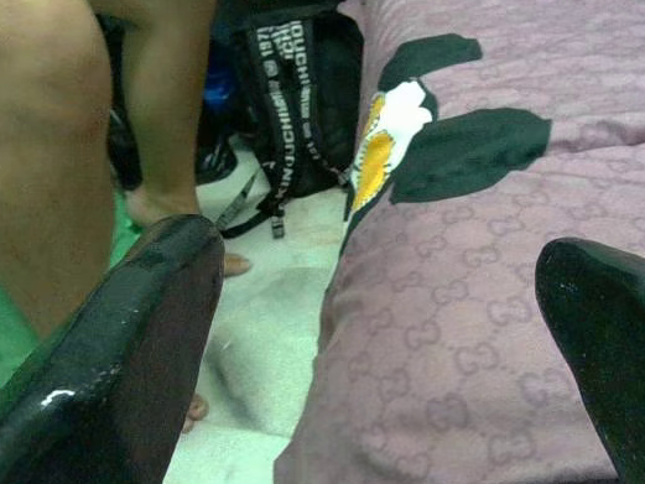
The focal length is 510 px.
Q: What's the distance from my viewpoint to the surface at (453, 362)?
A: 7.1in
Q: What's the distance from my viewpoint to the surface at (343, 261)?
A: 12.1in
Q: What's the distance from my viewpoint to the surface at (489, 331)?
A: 7.1in
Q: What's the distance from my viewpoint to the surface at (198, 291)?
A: 3.5in
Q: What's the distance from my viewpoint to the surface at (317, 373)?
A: 9.9in
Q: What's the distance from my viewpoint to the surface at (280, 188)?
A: 40.2in
